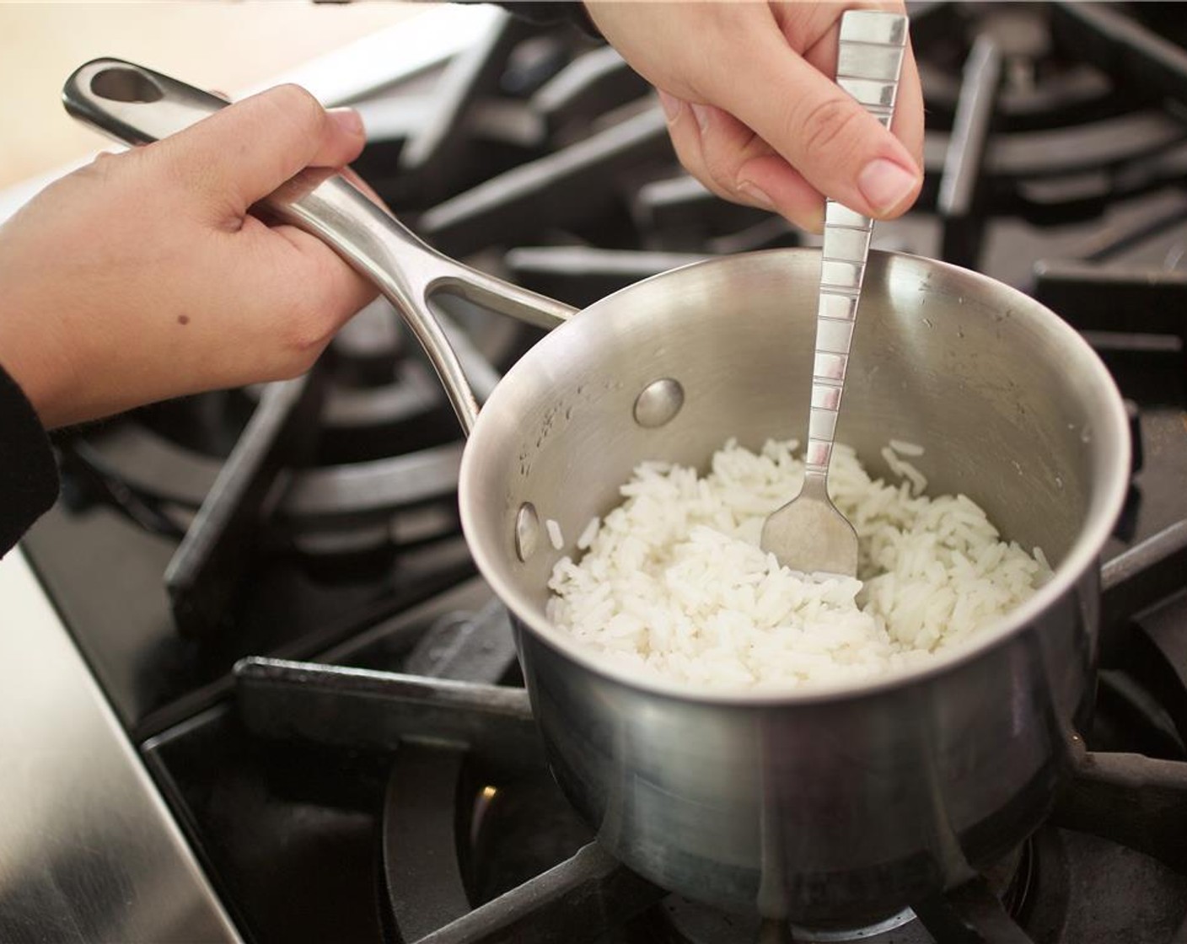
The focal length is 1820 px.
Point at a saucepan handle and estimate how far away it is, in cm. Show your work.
Location: (319, 215)
Edge pixels: (83, 66), (553, 325)
Size in pixels = √((553 - 83)² + (325 - 66)²) = 537 px
Real size ≈ 15.5 cm
Distance = focal length · real size / size in pixels = 1820 · 15.5 / 537 = 52.5 cm
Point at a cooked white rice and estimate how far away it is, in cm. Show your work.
Location: (765, 608)
Edge pixels: (551, 580), (1050, 569)
Size in pixels = √((1050 - 551)² + (580 - 569)²) = 499 px
Real size ≈ 13.5 cm
Distance = focal length · real size / size in pixels = 1820 · 13.5 / 499 = 49.2 cm
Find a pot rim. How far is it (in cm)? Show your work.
Location: (899, 676)
Edge pixels: (491, 586), (1128, 481)
Size in pixels = √((1128 - 491)² + (586 - 481)²) = 646 px
Real size ≈ 13.8 cm
Distance = focal length · real size / size in pixels = 1820 · 13.8 / 646 = 38.9 cm
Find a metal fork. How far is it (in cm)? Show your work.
Location: (837, 313)
Edge pixels: (803, 570), (875, 14)
Size in pixels = √((875 - 803)² + (570 - 14)²) = 561 px
Real size ≈ 14.7 cm
Distance = focal length · real size / size in pixels = 1820 · 14.7 / 561 = 47.7 cm
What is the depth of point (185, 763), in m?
0.537
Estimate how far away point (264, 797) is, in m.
0.530
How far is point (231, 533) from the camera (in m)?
0.574
